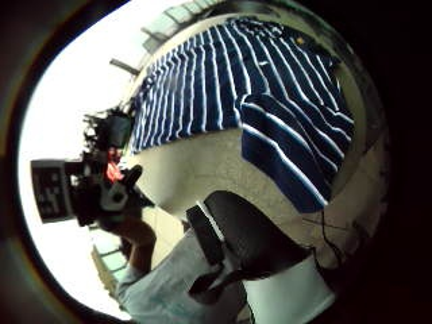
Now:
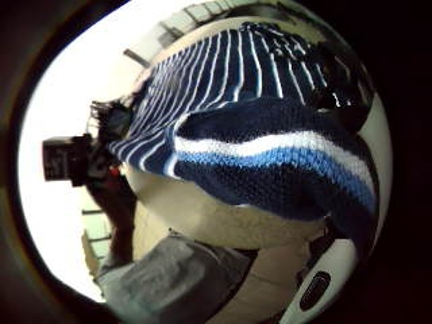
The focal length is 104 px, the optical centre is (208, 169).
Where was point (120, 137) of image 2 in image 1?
[122, 145]
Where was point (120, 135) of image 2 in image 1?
[122, 144]
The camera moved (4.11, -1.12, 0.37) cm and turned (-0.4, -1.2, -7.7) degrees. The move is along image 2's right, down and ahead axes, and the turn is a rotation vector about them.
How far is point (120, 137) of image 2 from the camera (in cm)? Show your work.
In image 1: (122, 145)
Lens distortion: too large to triangulate
Estimated depth ≈ 31.4 cm
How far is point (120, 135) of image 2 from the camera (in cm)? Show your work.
In image 1: (122, 144)
Lens distortion: too large to triangulate
Estimated depth ≈ 31.1 cm
